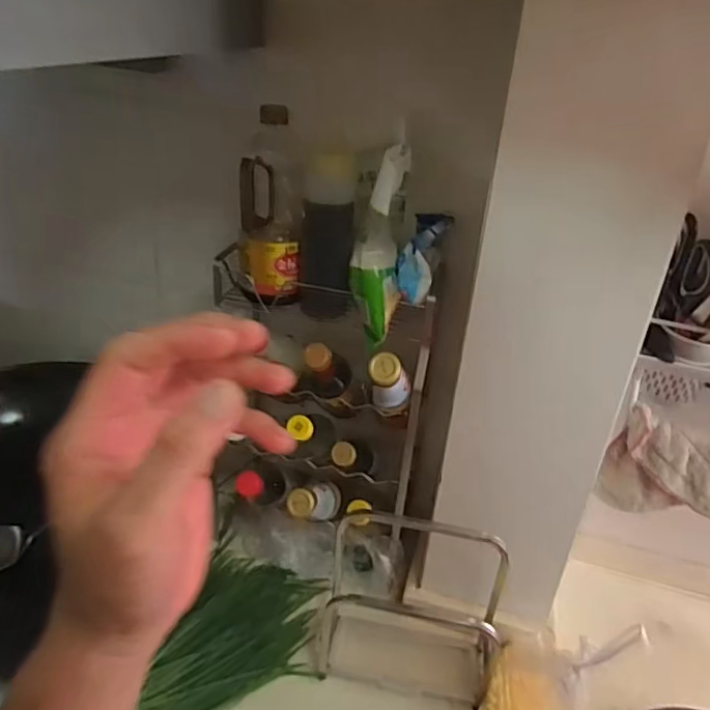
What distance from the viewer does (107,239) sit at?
129.4cm

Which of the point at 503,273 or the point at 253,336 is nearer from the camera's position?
the point at 253,336

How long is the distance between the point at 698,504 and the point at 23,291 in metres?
1.247

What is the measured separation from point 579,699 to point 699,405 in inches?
16.55

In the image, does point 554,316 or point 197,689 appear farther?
point 197,689

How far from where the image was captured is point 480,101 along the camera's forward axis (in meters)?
0.689

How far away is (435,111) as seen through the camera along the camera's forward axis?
0.710m

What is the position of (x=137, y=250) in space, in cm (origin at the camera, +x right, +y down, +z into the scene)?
(-48.7, -24.1, 132.0)

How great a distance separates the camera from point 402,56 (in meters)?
0.684

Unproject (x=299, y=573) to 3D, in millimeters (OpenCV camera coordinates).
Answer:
(-86, 340, 959)

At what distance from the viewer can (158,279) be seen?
4.355ft

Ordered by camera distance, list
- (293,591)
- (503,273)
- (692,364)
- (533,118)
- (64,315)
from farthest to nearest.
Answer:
(64,315) > (293,591) > (692,364) > (503,273) > (533,118)

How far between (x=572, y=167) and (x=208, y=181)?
957mm

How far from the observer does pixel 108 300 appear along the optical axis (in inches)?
52.91

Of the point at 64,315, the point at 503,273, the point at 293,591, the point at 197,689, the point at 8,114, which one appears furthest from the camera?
the point at 64,315

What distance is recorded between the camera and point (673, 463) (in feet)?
2.294

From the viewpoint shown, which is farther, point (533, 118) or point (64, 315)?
point (64, 315)

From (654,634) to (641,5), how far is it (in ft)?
2.779

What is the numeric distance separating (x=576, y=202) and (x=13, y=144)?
1051mm

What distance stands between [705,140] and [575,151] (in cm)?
11.1

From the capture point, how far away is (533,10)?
488 mm

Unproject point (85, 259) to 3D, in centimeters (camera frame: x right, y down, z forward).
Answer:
(-58.4, -21.3, 128.3)

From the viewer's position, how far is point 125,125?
1.216 meters
